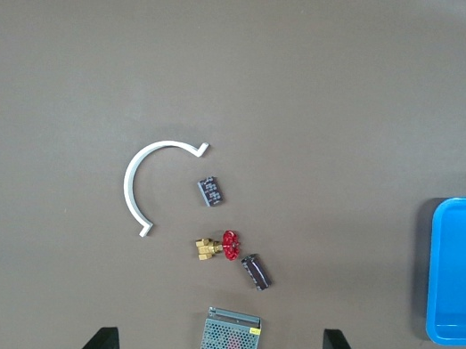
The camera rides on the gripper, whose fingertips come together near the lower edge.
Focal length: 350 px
1. remaining gripper advance to the red valve at pixel (231, 244)? Roughly is fine. Don't use digits.
forty-two centimetres
